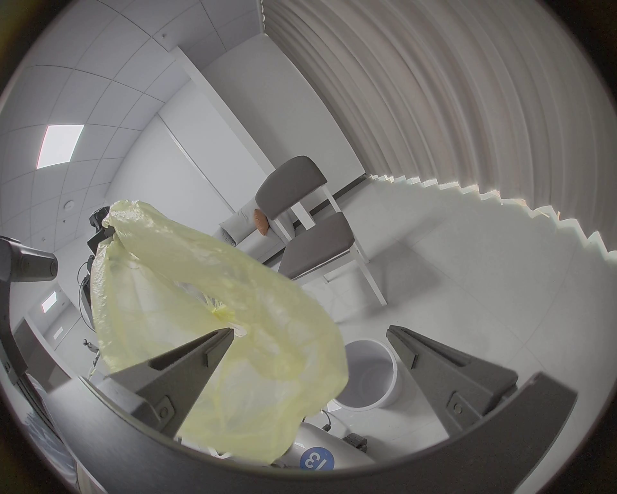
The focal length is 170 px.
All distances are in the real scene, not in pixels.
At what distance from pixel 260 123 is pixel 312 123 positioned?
2.417ft

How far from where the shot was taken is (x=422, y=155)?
1158 mm

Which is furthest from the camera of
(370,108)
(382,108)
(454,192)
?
(370,108)

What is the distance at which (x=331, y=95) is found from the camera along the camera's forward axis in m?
1.631

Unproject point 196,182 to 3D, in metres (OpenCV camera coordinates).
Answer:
(-1.703, -0.990, 2.163)

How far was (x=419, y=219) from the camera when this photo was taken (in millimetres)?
1075

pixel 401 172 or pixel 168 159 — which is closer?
pixel 401 172

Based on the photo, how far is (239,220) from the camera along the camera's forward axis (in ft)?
7.230

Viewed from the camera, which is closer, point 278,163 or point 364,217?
point 364,217

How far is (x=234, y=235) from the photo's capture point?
2277mm

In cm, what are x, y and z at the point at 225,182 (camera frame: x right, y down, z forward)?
(-121.9, -95.7, 222.1)

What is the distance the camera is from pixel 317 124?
205.3 centimetres

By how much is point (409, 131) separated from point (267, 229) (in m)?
1.684

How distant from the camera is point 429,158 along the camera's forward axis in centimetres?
111.9

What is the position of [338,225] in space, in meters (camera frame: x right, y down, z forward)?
(0.137, -0.100, 0.747)

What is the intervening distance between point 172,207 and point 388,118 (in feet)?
10.401

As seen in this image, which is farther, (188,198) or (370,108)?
(188,198)

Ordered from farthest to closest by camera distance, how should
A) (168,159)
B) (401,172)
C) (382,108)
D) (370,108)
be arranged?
(168,159), (401,172), (370,108), (382,108)

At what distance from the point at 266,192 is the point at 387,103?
4.142 ft

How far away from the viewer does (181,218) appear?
2316mm

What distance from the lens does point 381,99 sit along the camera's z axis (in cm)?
108.6

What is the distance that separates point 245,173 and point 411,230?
2.208m

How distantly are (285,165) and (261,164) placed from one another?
37.51 inches
